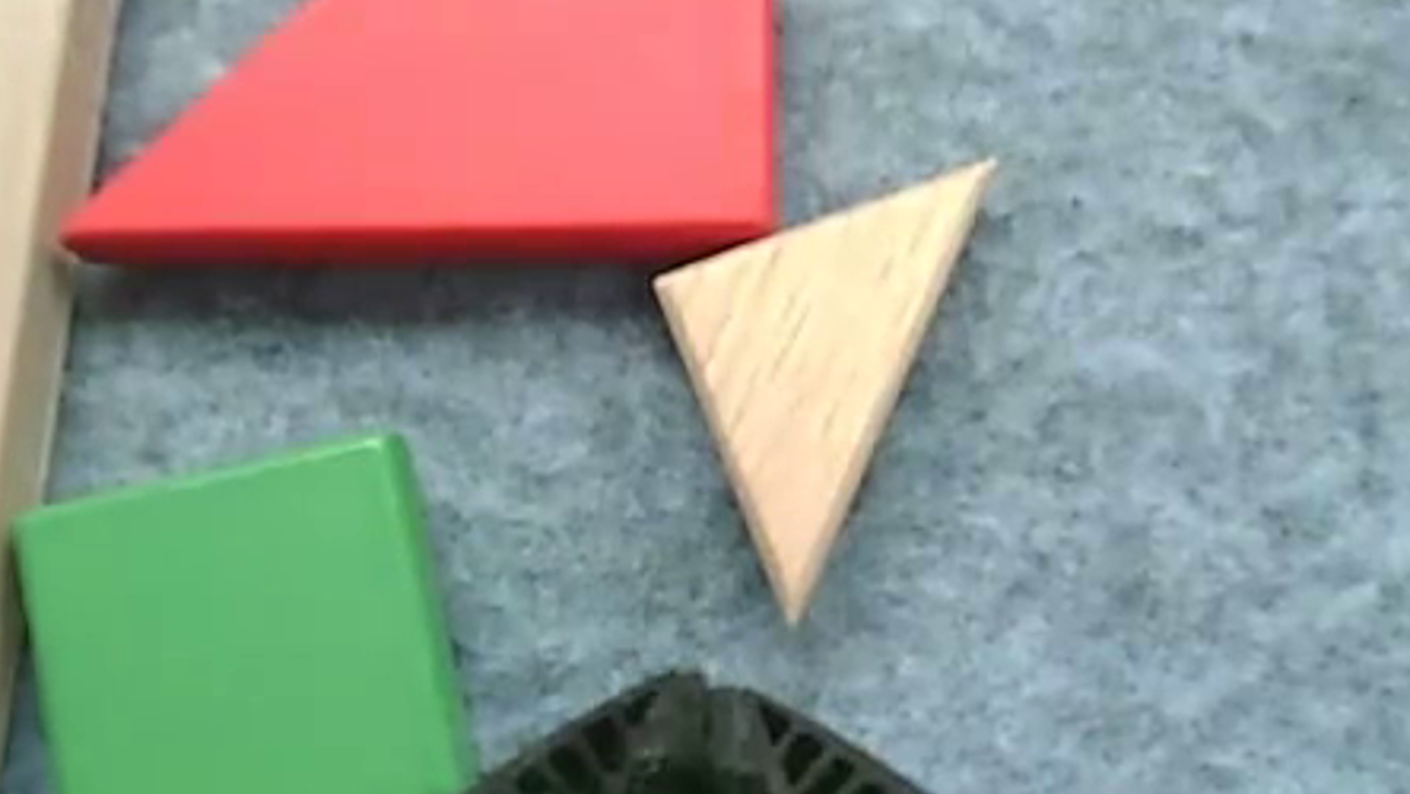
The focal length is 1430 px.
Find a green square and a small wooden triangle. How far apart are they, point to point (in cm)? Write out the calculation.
Green square: pixel (239, 646), depth ≈ 12.8 cm
Small wooden triangle: pixel (817, 360), depth ≈ 13.1 cm
Offset in the image plane ≈ 5.7 cm
Depth offset = 13.1 − 12.8 = 0.3 cm
Straight-line distance = √(offset in the image plane² + depth offset²) = √(5.7² + 0.3²) = 5.7 cm
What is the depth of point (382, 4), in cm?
13.8
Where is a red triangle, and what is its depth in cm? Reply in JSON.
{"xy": [550, 61], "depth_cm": 13.7}
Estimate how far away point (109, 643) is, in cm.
12.8
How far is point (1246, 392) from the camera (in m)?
0.142
